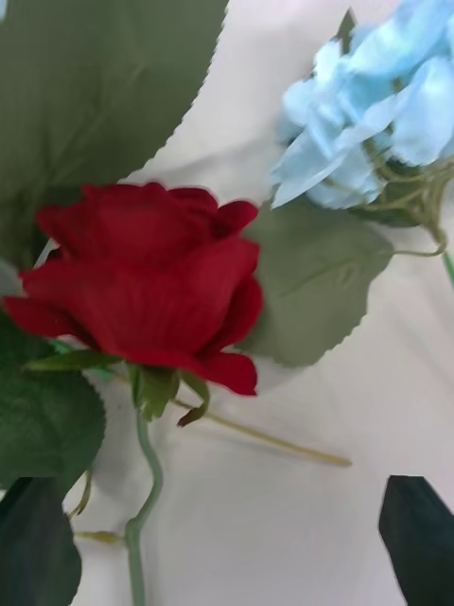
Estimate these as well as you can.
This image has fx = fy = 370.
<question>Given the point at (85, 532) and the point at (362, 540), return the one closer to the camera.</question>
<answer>point at (85, 532)</answer>
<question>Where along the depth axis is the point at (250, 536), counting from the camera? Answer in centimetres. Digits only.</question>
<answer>19.2</answer>
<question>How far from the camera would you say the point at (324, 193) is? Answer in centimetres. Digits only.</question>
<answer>17.7</answer>
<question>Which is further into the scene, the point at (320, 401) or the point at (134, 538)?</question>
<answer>point at (320, 401)</answer>
